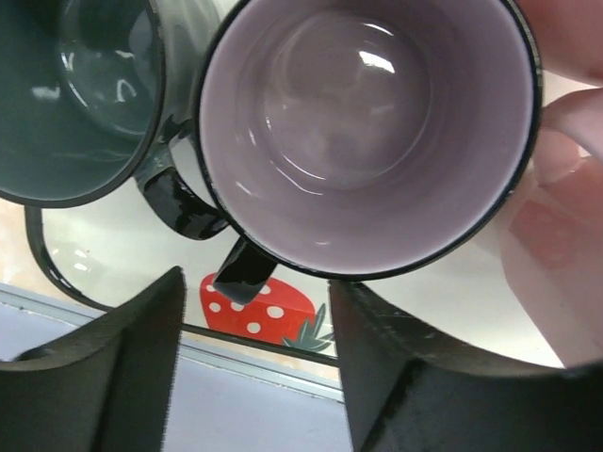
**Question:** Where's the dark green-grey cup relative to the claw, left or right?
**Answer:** left

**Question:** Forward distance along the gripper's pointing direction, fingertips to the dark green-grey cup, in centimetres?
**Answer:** around 8.8 centimeters

